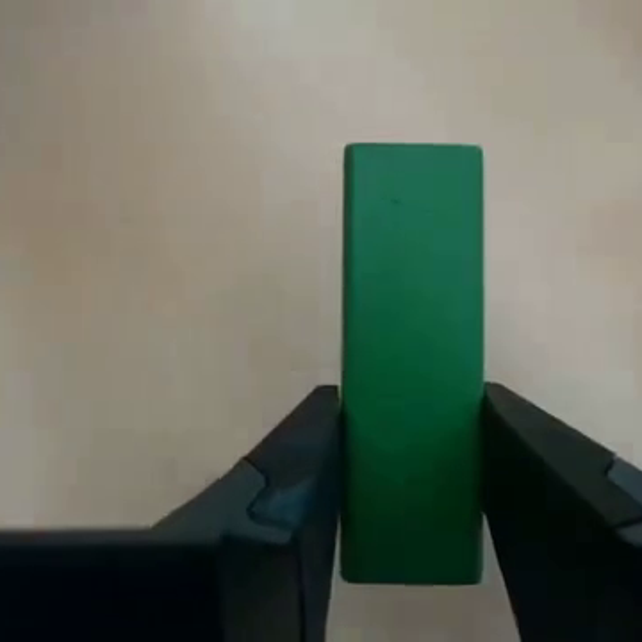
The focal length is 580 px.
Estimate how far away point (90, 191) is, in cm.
18.9
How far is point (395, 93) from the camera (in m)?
0.178
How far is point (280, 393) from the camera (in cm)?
16.1
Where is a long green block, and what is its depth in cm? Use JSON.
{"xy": [412, 284], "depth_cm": 9.5}
